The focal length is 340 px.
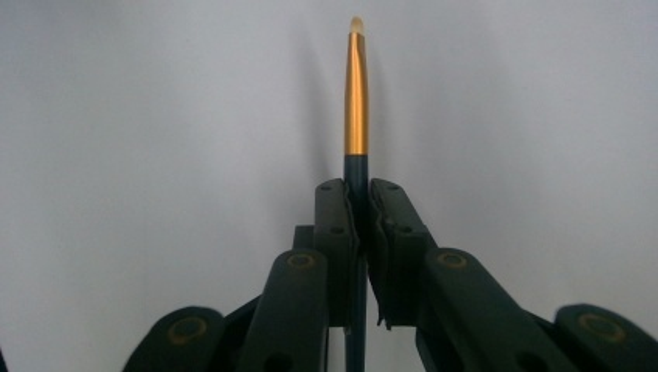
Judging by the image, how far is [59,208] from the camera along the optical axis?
0.129 m

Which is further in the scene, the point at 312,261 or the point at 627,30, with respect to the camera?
the point at 627,30

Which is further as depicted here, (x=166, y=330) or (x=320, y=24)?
(x=320, y=24)

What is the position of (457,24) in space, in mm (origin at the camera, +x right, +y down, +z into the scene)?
(49, -62, 129)

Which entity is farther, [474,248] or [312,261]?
[474,248]

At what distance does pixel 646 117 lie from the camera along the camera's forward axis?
0.130 metres

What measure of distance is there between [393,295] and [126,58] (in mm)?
128

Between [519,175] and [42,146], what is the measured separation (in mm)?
183

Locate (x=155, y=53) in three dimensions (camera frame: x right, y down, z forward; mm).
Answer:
(-66, -51, 128)

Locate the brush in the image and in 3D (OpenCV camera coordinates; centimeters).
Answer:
[356, 109], at (0.8, -2.1, 9.2)

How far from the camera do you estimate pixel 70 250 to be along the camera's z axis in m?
0.129

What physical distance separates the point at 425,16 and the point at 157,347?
13.4 cm

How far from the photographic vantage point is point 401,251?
7.4cm

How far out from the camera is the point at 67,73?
12.8 centimetres

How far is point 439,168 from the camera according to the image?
5.09 inches

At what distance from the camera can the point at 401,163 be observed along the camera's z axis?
129 millimetres

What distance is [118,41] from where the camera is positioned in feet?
0.419

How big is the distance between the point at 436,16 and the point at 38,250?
0.178m
